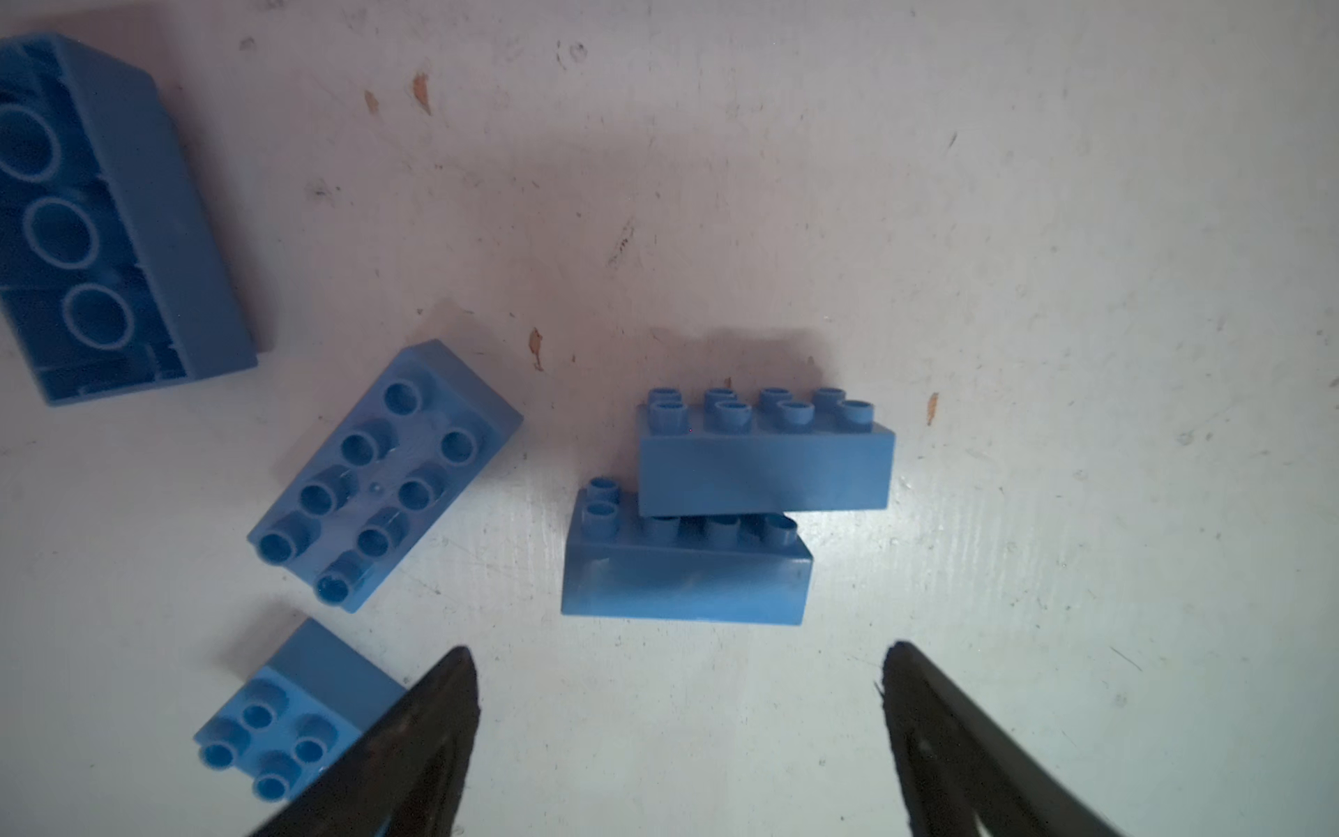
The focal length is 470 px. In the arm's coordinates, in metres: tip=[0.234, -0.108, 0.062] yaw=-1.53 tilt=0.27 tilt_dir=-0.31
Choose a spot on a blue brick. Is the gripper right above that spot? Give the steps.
Blue brick: at (722, 568)
Spot straight below the gripper: (659, 602)
Offset right in the image ≈ 0.015 m
Offset up in the image ≈ 0.008 m
Image right, in the arm's axes = (cos(yaw), sin(yaw)) = (cos(-1.53), sin(-1.53)) = (0.041, -0.999)
Image up, in the arm's axes = (-sin(yaw), cos(yaw)) = (0.999, 0.041)
Move = offset right · image right + offset up · image up = 0.015 · (0.041, -0.999) + 0.008 · (0.999, 0.041) = (0.009, -0.015) m
Target = tip + move = (0.234, -0.108) + (0.009, -0.015) = (0.243, -0.123) m
Length of the move = √(0.009² + (-0.015)²) = 0.017 m
Lined up (within 0.02 m)? 0.017 < 0.02, so yes
